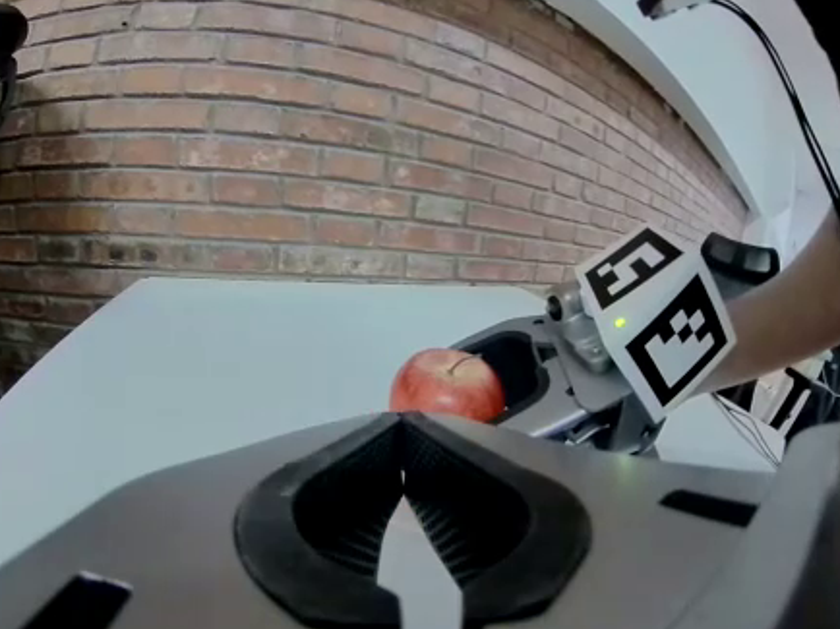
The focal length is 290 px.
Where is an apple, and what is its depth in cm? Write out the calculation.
Pixel: (453, 382)
Edges: (396, 377), (502, 389)
Size in pixels = sqrt((502 - 396)**2 + (389 - 377)**2) = 107 px
Actual size ~ 6.7 cm
Depth = focal length * actual size / size in pixels = 290 * 6.7 / 107 = 18.2 cm
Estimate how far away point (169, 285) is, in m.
0.40
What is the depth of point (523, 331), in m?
0.20
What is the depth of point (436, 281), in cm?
61.5
